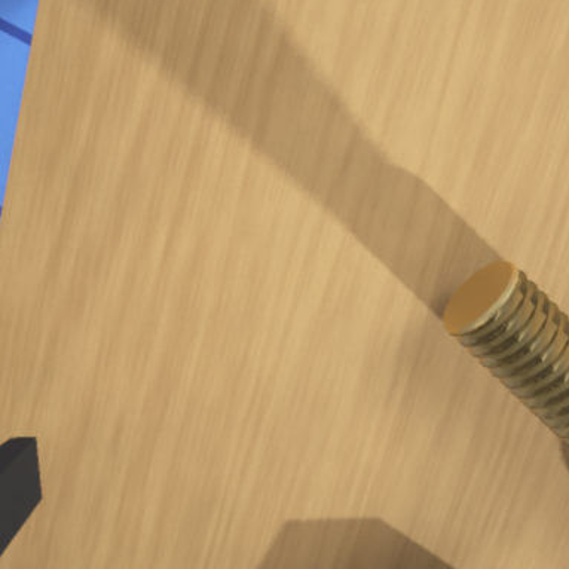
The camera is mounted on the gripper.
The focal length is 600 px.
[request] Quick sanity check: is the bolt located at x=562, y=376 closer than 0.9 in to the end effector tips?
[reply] No.
